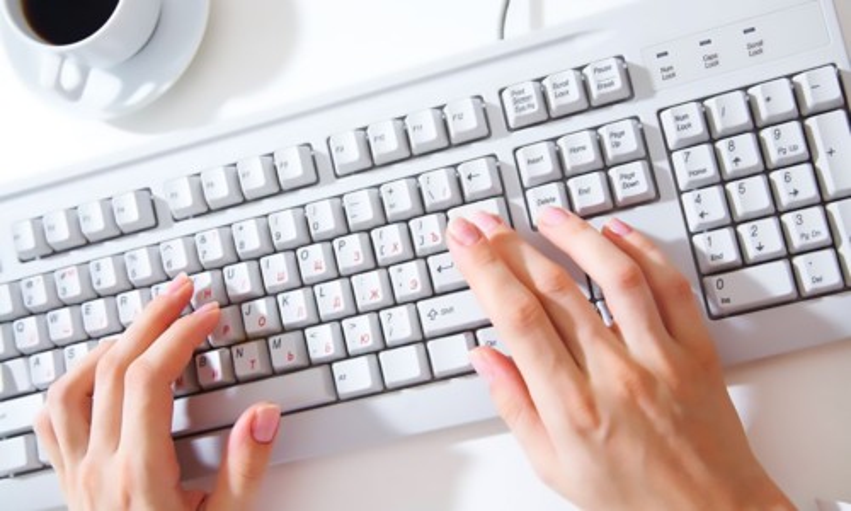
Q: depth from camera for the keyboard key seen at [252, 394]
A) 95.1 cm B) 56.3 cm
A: B) 56.3 cm
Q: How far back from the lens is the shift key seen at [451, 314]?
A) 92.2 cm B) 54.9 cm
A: B) 54.9 cm
